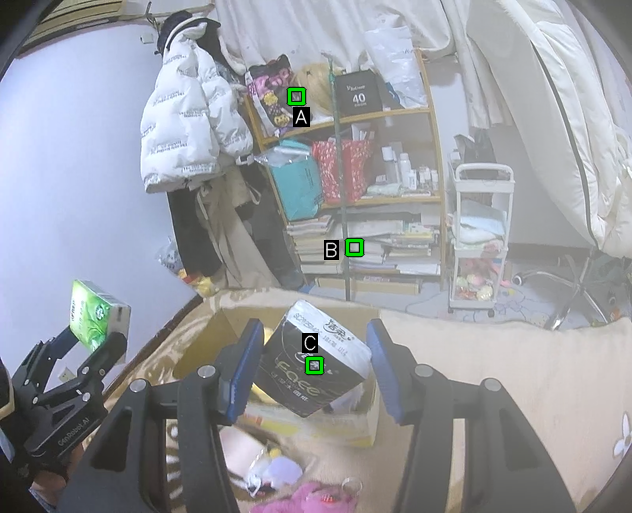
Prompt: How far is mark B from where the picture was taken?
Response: 41.2 in

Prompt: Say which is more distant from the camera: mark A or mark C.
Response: mark A

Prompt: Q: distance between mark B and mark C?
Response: 38.2 in

